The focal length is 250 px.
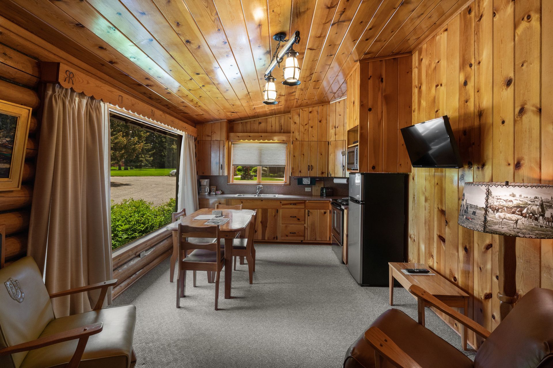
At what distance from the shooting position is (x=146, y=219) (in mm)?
3697

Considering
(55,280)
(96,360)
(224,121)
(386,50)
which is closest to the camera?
(96,360)

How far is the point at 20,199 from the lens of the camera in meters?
1.76

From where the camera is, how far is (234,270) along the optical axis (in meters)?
3.49

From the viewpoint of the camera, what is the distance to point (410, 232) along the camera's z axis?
3.02 meters

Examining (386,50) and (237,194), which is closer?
(386,50)

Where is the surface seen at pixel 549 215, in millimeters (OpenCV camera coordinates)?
(1234, 142, 1150)

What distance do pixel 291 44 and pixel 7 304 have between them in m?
2.44

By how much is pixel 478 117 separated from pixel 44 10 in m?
3.00

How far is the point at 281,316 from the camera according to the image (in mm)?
2371

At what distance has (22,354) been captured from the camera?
130 cm

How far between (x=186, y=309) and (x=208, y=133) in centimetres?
359

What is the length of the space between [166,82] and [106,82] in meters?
0.56

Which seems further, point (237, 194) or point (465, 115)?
point (237, 194)

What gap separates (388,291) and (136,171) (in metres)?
3.46

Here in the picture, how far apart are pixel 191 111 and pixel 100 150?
2.13 meters

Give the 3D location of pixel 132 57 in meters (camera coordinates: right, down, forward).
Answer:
(-1.23, -1.09, 2.19)

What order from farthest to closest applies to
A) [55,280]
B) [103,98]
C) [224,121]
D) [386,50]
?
[224,121] > [386,50] > [103,98] > [55,280]

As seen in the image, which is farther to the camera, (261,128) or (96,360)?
(261,128)

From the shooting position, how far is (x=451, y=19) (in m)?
2.23

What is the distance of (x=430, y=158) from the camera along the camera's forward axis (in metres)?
2.30

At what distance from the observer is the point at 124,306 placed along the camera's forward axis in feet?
5.60

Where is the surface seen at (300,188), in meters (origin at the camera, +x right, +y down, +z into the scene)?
(0.52, 0.10, 5.47)
